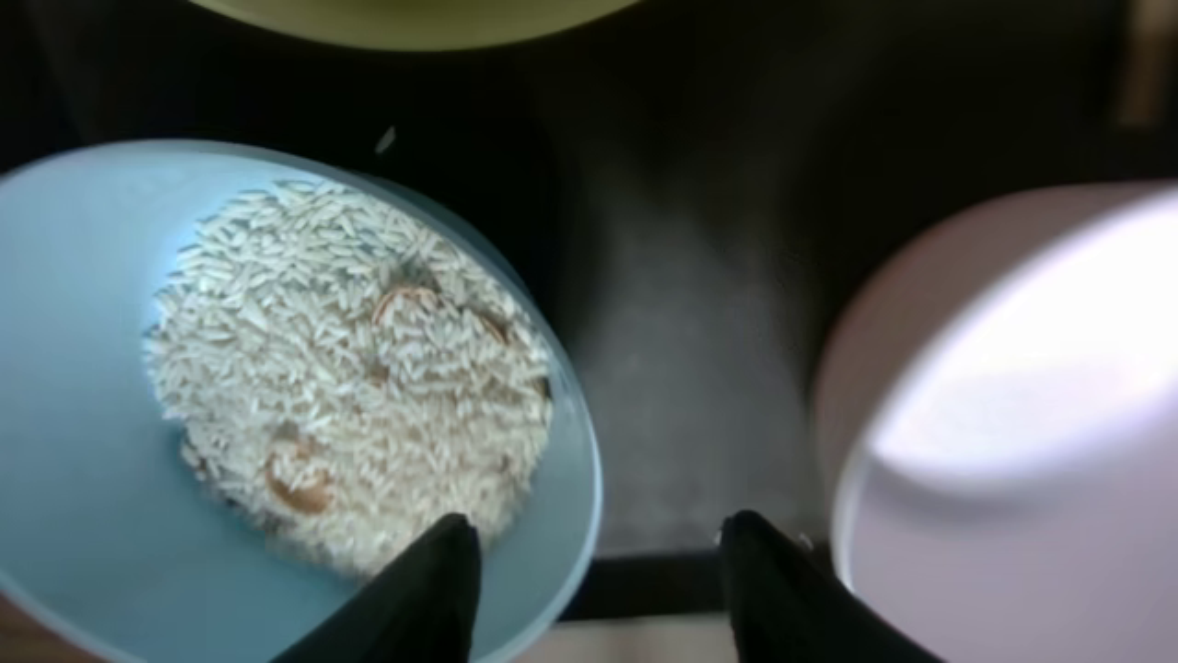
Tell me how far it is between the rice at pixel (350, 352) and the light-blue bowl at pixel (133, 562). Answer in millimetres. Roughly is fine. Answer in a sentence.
The segment joining the rice at pixel (350, 352) and the light-blue bowl at pixel (133, 562) has a length of 65 millimetres.
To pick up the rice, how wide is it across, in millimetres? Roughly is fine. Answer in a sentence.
The rice is roughly 92 millimetres across.
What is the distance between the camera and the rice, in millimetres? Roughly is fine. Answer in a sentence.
The depth of the rice is 132 millimetres.
